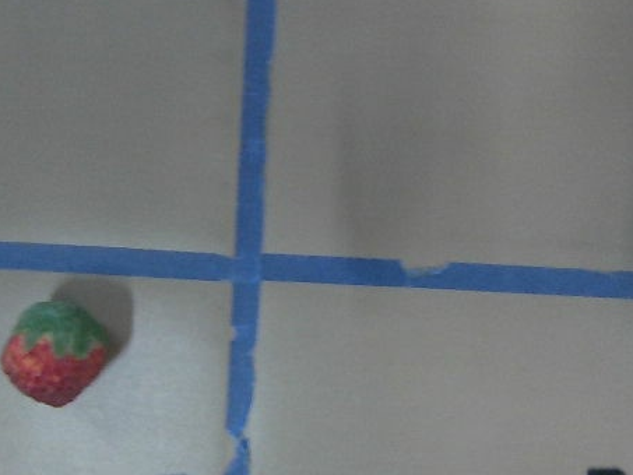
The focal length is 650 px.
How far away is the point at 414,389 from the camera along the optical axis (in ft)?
0.759

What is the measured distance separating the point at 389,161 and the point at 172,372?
0.107m

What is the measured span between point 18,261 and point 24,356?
0.039 meters

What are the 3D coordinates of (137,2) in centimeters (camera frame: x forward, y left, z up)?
(21.7, 5.9, 7.7)

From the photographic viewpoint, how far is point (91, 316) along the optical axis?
22.0 cm

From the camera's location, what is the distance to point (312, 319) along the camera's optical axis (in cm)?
22.9

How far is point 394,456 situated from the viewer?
0.771 feet

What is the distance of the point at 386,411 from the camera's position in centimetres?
23.3

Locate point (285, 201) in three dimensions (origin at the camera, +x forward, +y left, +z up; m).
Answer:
(0.224, 0.011, 0.012)

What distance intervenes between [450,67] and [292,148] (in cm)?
5.9

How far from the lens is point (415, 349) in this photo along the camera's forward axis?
0.752ft

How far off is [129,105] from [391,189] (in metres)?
0.093

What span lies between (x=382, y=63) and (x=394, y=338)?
0.095 meters

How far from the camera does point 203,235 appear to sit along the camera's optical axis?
0.226m

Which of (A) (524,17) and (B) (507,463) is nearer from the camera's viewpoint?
(A) (524,17)

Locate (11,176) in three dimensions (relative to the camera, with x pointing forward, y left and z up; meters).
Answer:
(0.226, 0.104, 0.021)

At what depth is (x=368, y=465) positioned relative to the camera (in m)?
0.236

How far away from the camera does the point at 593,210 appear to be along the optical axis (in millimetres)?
221

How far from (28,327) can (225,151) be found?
85 millimetres
